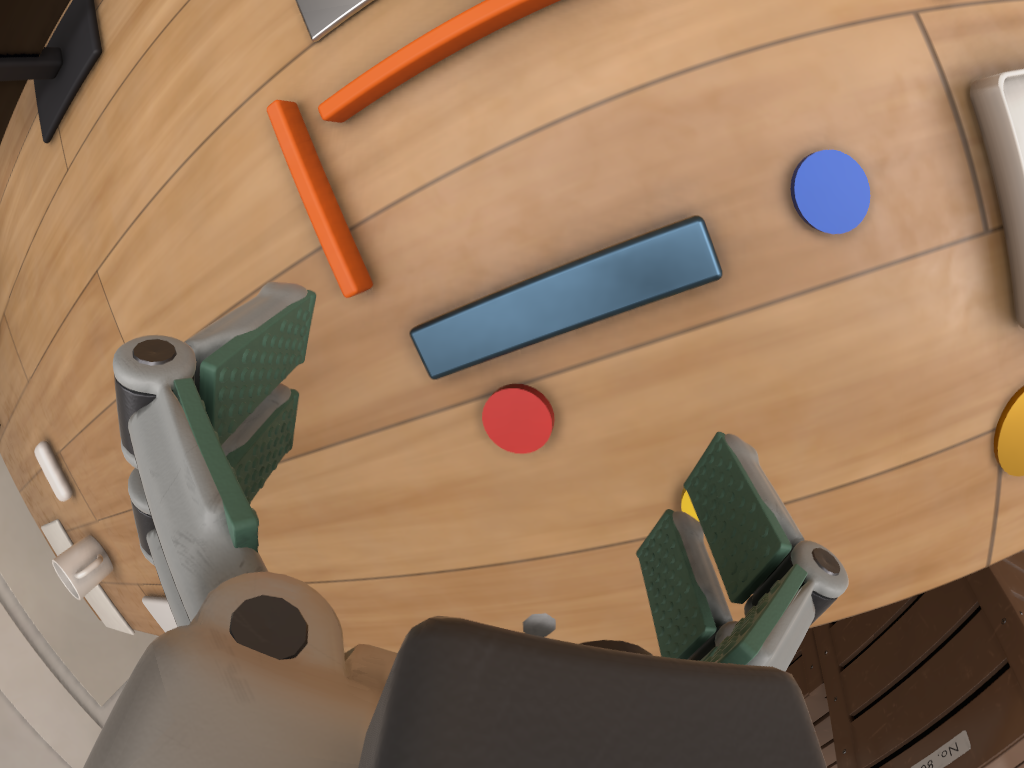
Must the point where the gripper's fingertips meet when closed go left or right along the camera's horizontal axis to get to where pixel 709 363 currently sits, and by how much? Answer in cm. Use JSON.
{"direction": "right", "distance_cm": 11.4}

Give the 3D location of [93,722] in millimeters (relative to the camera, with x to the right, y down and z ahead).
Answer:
(-1185, 958, 817)

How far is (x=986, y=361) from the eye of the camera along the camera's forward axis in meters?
0.21

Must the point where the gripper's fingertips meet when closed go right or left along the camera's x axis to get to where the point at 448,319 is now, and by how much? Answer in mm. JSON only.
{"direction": "left", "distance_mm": 32}

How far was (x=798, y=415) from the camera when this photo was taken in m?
0.26

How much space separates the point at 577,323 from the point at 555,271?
0.03m

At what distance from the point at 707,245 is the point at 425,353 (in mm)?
170

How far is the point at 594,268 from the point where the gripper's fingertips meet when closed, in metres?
0.14

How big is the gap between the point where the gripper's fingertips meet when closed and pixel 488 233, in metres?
0.17

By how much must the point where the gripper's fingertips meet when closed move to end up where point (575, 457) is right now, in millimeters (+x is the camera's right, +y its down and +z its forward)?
(44, 30, 173)

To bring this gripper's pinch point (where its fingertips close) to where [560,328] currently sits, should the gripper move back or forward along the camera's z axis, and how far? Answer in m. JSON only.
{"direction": "forward", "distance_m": 0.130}

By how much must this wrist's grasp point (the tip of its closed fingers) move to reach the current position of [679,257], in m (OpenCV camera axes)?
(0.088, -0.079, 0.099)

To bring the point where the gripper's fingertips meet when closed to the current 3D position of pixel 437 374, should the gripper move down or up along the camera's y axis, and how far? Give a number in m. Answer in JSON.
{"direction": "up", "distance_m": 0.021}

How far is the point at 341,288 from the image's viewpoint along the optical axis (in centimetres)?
28.6

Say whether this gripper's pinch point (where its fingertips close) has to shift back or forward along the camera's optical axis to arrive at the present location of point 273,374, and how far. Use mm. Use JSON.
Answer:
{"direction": "back", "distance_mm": 31}

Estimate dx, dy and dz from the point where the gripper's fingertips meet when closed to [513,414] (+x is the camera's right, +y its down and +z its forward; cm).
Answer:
(0.5, 0.3, 16.5)

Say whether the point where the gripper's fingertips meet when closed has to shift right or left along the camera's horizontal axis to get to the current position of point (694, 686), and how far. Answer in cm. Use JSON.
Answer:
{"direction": "right", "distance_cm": 1.6}

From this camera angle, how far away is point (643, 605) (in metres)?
0.34

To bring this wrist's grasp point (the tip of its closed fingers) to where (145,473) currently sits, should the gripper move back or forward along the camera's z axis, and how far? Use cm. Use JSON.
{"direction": "back", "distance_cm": 7.6}
